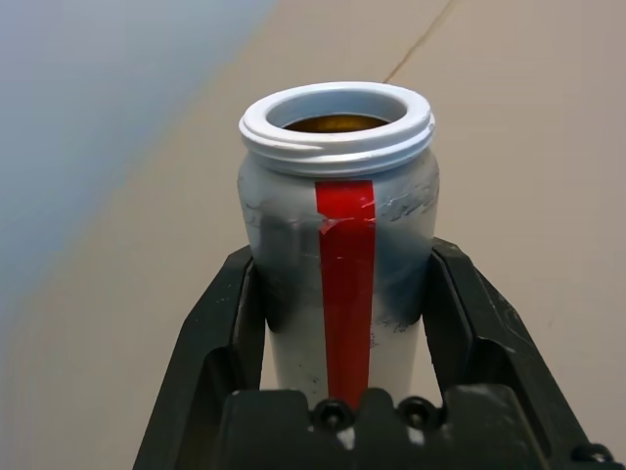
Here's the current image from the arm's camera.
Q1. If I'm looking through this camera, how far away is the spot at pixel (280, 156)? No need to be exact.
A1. The spot at pixel (280, 156) sits about 78 millimetres away.

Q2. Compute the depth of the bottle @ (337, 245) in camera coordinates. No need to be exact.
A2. Somewhere near 82 millimetres.

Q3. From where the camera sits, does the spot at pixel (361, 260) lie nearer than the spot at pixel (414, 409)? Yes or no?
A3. no

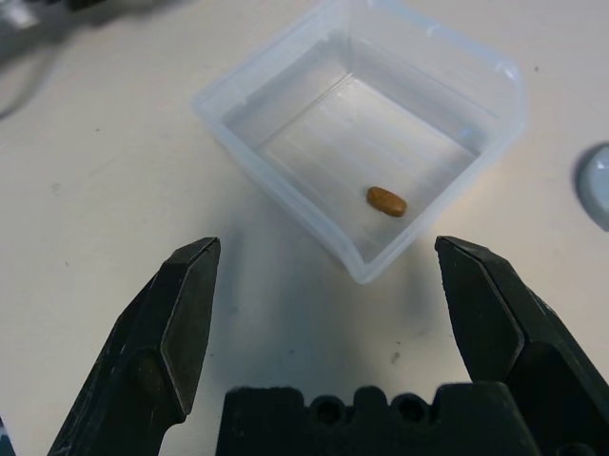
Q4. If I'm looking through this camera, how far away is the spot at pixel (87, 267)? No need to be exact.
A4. The spot at pixel (87, 267) sits about 193 millimetres away.

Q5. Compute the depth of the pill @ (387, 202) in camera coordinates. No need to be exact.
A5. Somewhere near 173 millimetres.

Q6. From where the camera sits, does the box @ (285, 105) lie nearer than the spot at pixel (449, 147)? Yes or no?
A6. no

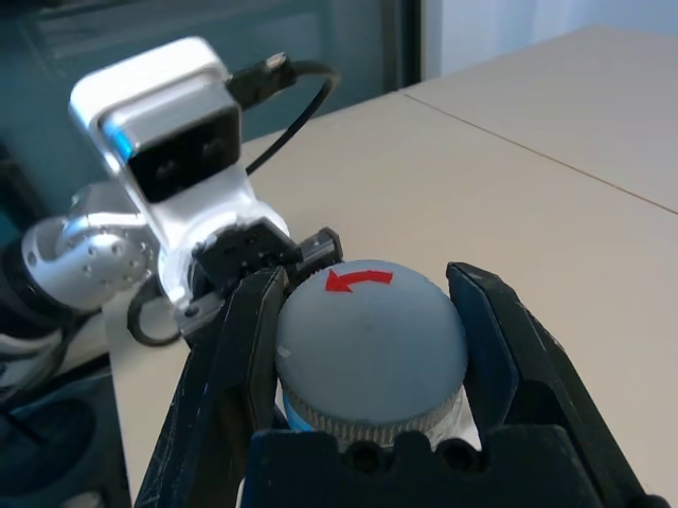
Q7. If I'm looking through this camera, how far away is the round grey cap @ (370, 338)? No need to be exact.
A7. The round grey cap @ (370, 338) sits about 103 millimetres away.

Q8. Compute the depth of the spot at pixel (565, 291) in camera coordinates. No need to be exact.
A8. Somewhere near 401 millimetres.

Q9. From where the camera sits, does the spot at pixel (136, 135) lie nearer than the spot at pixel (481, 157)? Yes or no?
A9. yes

